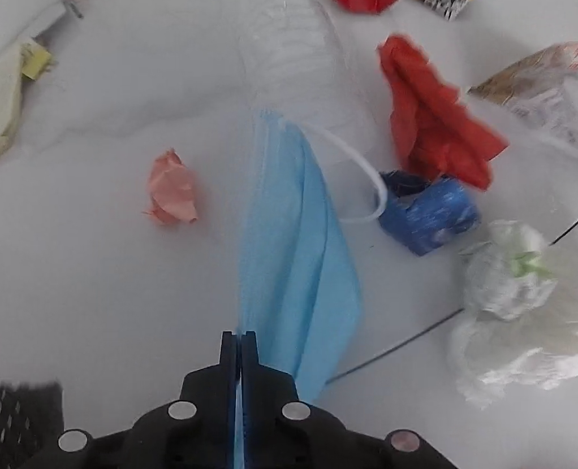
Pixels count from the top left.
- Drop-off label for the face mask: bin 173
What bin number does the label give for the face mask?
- The label says the face mask goes in bin 173.
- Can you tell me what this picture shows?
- A dark gripper reaches over a pale surface scattered with a light blue face mask and crumpled bits of red, blue, pink and white litter.
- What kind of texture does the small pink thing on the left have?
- It has a crumpled, wrinkled texture.
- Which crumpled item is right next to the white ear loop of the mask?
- The crumpled dark blue wrapper
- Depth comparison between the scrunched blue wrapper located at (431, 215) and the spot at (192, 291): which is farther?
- the spot at (192, 291)
